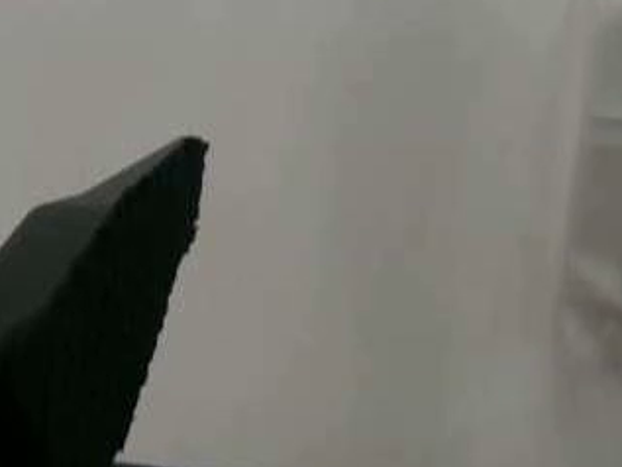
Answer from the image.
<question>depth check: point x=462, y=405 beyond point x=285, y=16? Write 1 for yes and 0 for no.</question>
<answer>1</answer>
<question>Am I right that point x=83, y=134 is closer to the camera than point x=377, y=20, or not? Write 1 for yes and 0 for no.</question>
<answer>0</answer>
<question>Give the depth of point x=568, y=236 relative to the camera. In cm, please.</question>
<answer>That's 43.2 centimeters.</answer>
